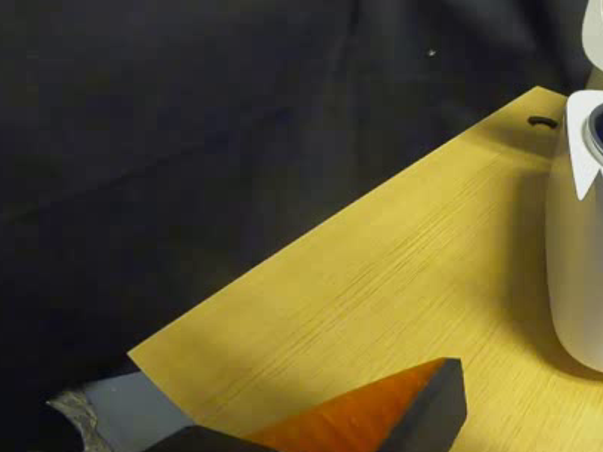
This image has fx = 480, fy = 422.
(1) I want to know how far the surface at (391, 156) is from the camera. Answer in a sentence.
Solution: I'd say 38.9 inches.
(2) Depth of the surface at (304, 49) from the viewer? Tell me briefly.
Solution: 32.3 inches or so.
(3) Ranking the surface at (194, 70) and the surface at (590, 11) by distance from the camera, which comes out farther? Answer in a sentence.
Solution: The surface at (194, 70) is further.
